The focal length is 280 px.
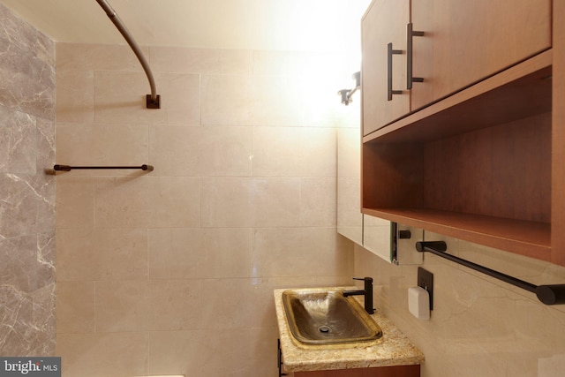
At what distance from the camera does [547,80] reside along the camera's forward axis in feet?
1.44

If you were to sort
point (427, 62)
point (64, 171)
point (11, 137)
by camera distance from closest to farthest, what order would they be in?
1. point (427, 62)
2. point (11, 137)
3. point (64, 171)

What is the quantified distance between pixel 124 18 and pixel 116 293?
5.16 ft

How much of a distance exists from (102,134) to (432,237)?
6.11 ft

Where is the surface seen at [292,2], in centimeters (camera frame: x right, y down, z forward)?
(5, -90, 137)

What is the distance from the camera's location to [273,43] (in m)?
1.73

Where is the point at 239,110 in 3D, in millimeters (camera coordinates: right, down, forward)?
(-271, -492, 1794)

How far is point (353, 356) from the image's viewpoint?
113 centimetres

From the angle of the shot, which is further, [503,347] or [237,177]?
[237,177]

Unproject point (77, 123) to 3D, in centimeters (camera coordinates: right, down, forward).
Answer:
(-125, -40, 172)

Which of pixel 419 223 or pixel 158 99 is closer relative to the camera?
pixel 419 223

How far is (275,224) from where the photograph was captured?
182 centimetres

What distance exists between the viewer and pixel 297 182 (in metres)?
1.83

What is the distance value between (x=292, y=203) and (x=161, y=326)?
1.11 metres

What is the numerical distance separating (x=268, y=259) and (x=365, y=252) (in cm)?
60

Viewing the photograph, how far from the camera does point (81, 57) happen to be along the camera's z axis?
173cm

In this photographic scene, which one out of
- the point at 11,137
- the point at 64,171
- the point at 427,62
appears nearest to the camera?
the point at 427,62

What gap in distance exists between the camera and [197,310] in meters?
1.77

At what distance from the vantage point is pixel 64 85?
1722 mm

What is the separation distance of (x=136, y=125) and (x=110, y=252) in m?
0.80

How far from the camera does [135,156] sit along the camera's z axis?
1.75 meters

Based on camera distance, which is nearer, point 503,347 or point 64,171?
point 503,347

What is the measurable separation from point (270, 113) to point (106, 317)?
1.61 metres
